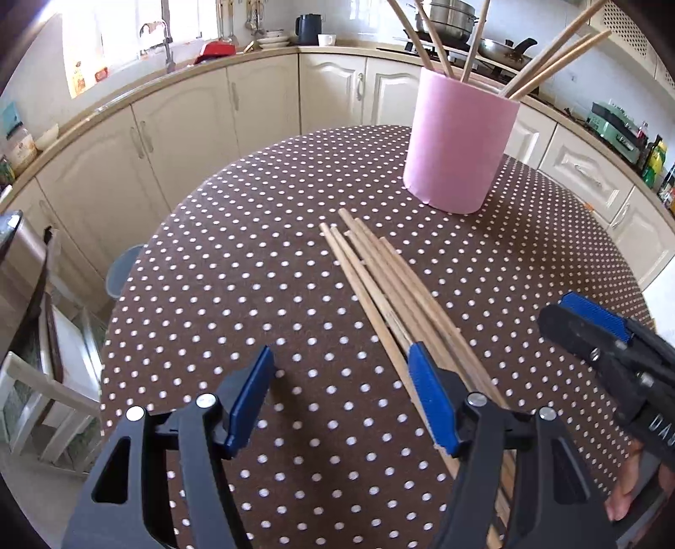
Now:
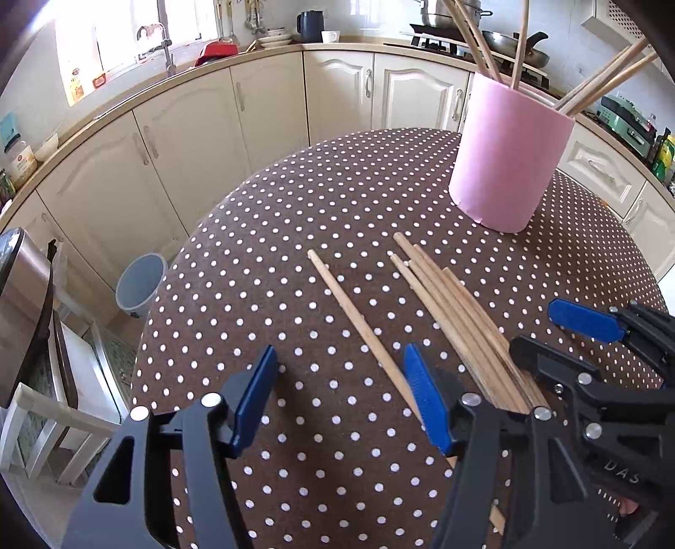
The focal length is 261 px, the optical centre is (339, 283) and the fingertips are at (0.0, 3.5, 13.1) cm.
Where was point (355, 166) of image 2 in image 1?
[327, 160]
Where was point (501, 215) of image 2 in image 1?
[449, 197]
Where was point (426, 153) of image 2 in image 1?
[397, 149]
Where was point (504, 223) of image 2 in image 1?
[453, 204]
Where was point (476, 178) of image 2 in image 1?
[423, 163]
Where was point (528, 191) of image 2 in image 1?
[476, 175]
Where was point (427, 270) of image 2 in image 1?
[363, 239]
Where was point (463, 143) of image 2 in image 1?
[412, 132]
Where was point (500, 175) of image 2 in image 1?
[445, 159]
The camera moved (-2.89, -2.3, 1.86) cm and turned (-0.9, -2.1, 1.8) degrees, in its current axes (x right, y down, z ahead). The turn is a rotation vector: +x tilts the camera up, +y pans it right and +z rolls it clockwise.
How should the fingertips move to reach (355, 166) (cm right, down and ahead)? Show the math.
Same point in image 1: (327, 160)
Lens distortion: too large to triangulate
Depth: about 22.1 cm
Right of the camera: about 1.4 cm
Down from the camera: about -10.7 cm
Offset = (right, down, depth) - fingertips = (1.4, -10.7, 22.1) - (0.0, 3.5, 13.1) = (1.4, -14.2, 9.0) cm
Between the fingers? no
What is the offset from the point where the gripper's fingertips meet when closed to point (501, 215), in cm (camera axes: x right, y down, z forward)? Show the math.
Same point in image 1: (449, 197)
Lens distortion: too large to triangulate
Depth: about 16.4 cm
Right of the camera: about 12.1 cm
Down from the camera: about -5.1 cm
Offset = (right, down, depth) - fingertips = (12.1, -5.1, 16.4) - (0.0, 3.5, 13.1) = (12.1, -8.6, 3.3) cm
Between the fingers? no
